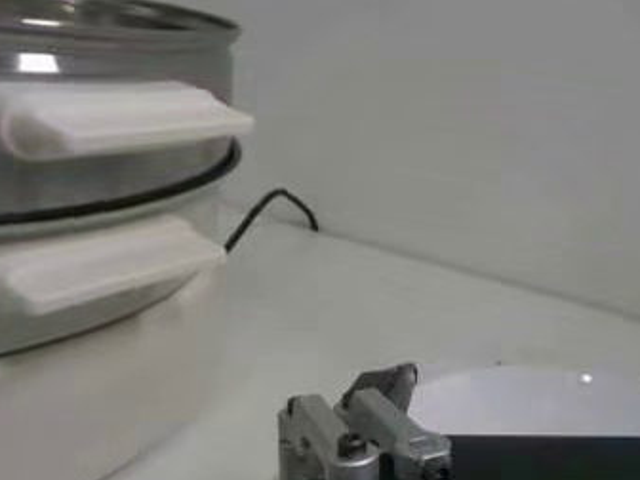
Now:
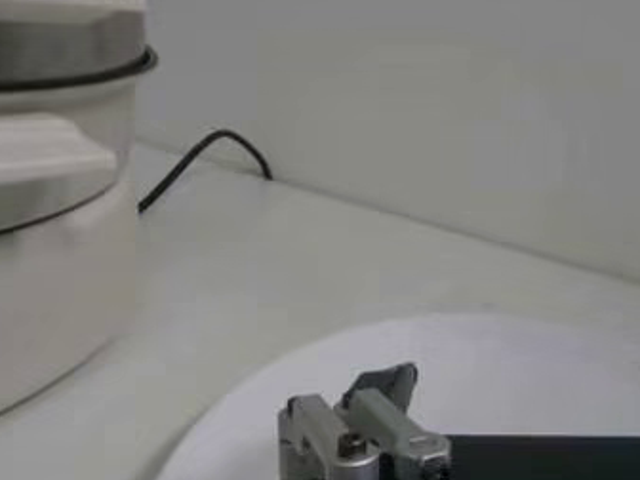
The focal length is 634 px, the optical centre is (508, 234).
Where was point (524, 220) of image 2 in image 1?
[558, 265]
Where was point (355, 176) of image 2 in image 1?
[397, 227]
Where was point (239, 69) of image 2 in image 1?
[288, 130]
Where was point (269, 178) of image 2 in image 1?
[316, 229]
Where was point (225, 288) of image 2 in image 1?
[291, 343]
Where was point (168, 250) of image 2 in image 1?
[236, 307]
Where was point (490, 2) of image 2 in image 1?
[522, 67]
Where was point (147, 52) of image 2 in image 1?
[232, 144]
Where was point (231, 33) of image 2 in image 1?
[281, 98]
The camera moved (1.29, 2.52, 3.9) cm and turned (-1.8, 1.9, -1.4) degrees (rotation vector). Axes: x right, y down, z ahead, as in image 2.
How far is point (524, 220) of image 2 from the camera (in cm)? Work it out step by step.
In image 1: (558, 265)
Lens distortion: small
Without the rotation = (558, 265) rotated by (1.8, -1.9, 1.4) degrees = (536, 246)
Disparity in y = 246 − 220 = 26 px
Pixels from centre = 246 − 234 = 12 px
Depth = (focal length × move down − pixels from centre × move ahead) ÷ disparity = (634 × 2.52 − 12 × 3.9) ÷ 26 = (1597.68 − 46.8) ÷ 26 = 1550.88 ÷ 26 = 59.6 cm
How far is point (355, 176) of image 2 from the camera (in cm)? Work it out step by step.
In image 1: (397, 227)
Lens distortion: small
Without the rotation = (397, 227) rotated by (1.8, -1.9, 1.4) degrees = (376, 204)
Disparity in y = 204 − 176 = 28 px
Pixels from centre = 204 − 234 = -30 px
Depth = (focal length × move down − pixels from centre × move ahead) ÷ disparity = (634 × 2.52 − (-30) × 3.9) ÷ 28 = (1597.68 − (-117)) ÷ 28 = 1714.68 ÷ 28 = 61.2 cm
